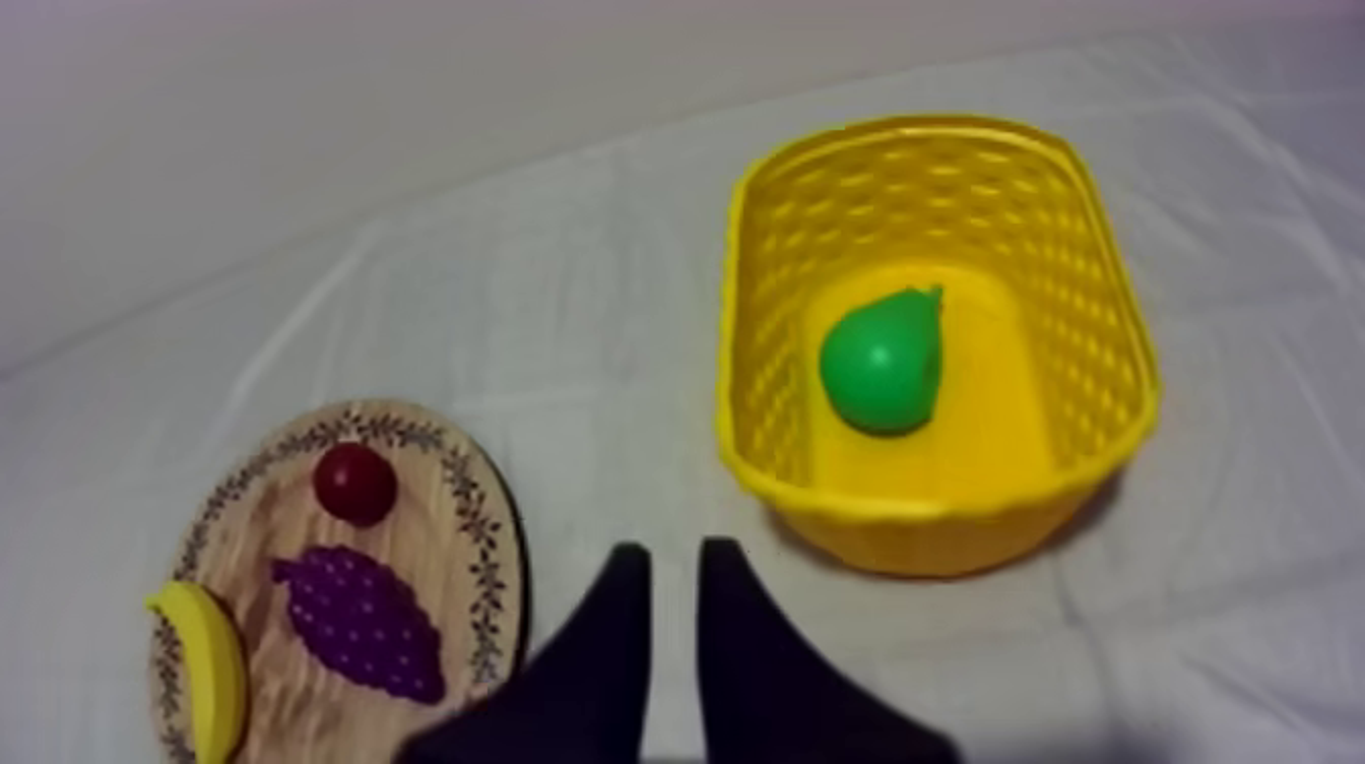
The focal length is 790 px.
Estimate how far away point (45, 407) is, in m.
0.652
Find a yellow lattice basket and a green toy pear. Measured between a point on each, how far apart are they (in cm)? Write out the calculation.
Yellow lattice basket: pixel (776, 230), depth: about 41.8 cm
Green toy pear: pixel (882, 362), depth: about 38.1 cm
Offset in the image plane: about 8.7 cm
Depth offset = 41.8 - 38.1 = 3.7 cm
Total distance = sqrt(offset in the image plane^2 + depth offset^2) = sqrt(8.7^2 + 3.7^2) = 9.5 cm
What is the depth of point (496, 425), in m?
0.479
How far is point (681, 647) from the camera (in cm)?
37.0
